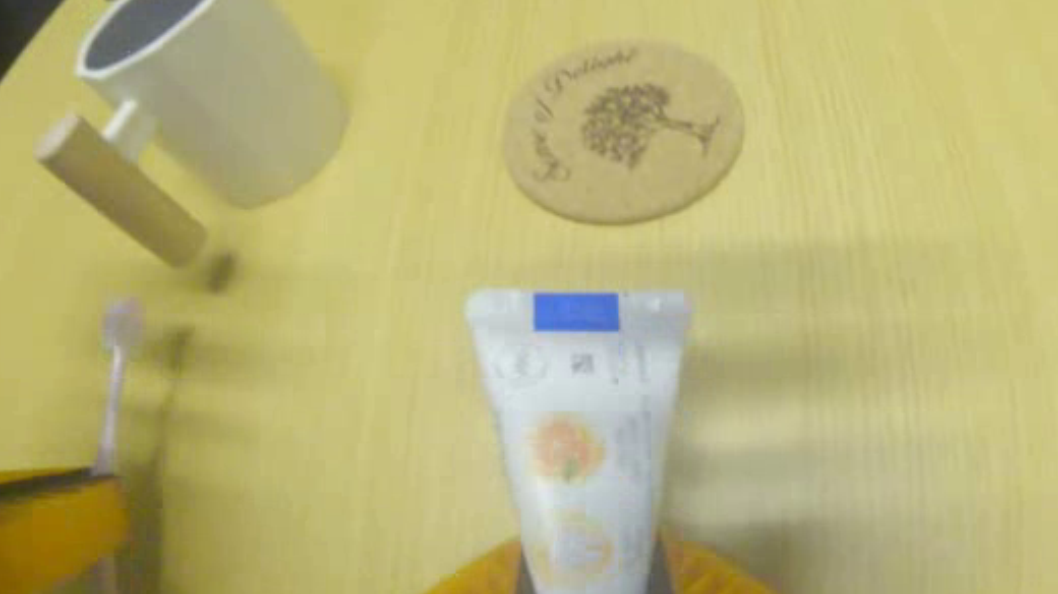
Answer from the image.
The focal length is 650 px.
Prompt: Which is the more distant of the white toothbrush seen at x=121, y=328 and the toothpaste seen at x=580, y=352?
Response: the white toothbrush

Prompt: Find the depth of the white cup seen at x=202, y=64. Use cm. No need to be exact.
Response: 19 cm

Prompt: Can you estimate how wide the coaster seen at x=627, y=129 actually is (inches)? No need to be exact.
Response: 4 in

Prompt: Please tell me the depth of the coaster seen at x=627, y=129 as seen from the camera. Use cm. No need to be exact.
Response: 25 cm

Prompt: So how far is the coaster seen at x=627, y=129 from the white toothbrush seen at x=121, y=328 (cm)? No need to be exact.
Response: 21 cm

